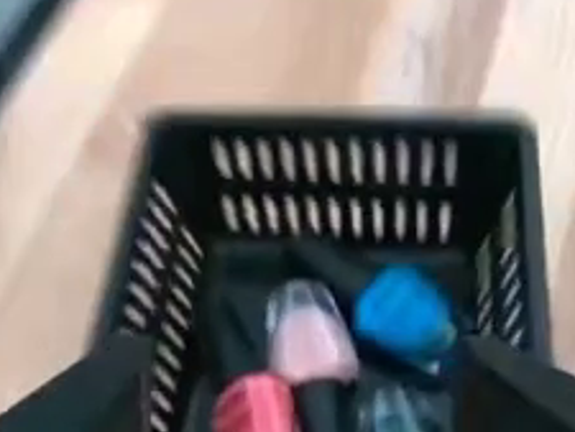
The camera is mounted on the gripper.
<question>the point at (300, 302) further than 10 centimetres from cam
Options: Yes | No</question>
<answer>Yes</answer>
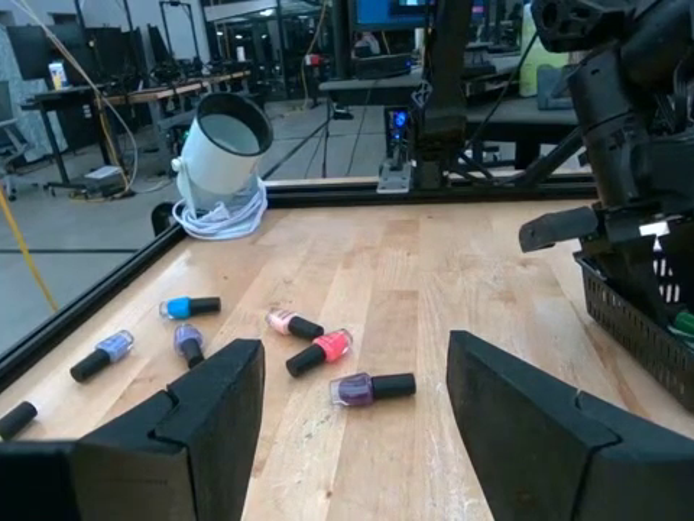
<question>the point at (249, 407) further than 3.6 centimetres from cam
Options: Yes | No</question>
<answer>Yes</answer>
